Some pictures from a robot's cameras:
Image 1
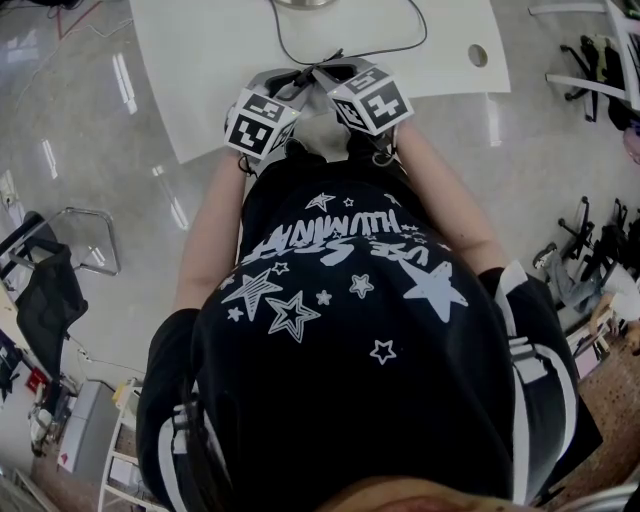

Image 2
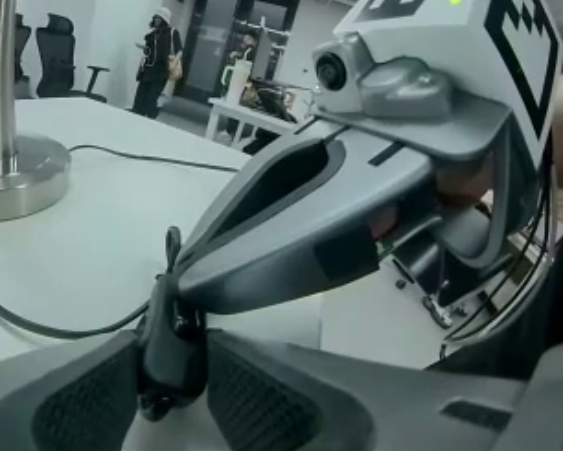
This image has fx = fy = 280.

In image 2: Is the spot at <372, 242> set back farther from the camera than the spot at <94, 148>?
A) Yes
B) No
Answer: B) No
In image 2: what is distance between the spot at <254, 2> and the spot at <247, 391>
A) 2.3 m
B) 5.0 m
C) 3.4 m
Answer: B) 5.0 m
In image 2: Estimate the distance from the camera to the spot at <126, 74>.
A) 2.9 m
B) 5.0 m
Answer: A) 2.9 m
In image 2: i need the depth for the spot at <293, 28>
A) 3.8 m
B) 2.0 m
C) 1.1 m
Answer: A) 3.8 m
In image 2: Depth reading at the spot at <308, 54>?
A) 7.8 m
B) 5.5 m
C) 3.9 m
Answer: C) 3.9 m
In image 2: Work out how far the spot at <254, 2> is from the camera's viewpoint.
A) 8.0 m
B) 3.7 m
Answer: B) 3.7 m
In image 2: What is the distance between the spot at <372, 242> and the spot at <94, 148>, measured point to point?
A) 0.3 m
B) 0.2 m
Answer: A) 0.3 m
